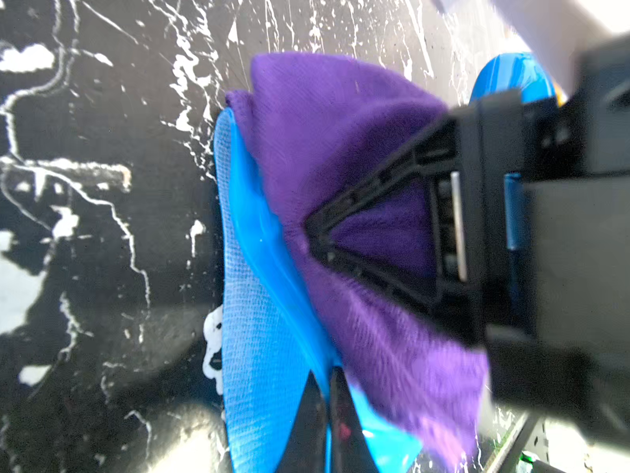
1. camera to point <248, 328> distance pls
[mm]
117 millimeters.
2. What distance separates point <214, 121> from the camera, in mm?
127 millimeters.
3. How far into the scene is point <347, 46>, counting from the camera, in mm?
187 millimeters.
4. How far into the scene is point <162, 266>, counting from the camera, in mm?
109 millimeters.
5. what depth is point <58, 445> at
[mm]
89 millimeters.
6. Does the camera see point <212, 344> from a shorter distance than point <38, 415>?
No.
